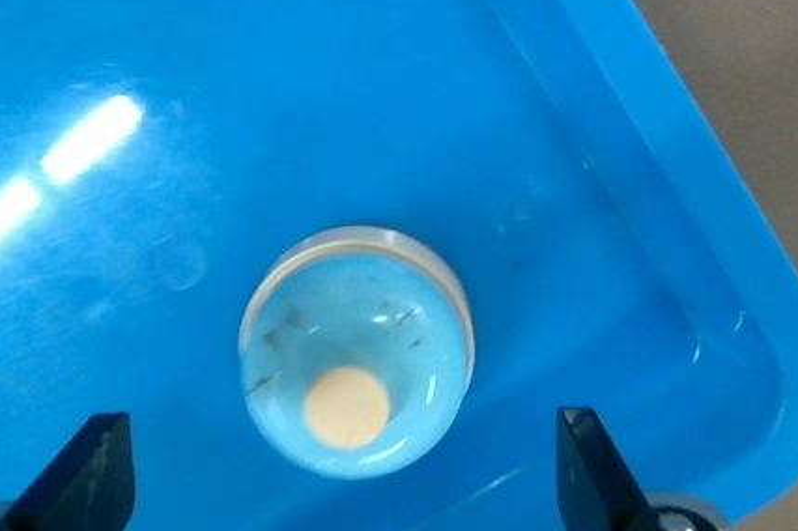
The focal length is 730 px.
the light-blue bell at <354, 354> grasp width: 2.4 inches.
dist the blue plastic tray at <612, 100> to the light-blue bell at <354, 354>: 3.4 inches.
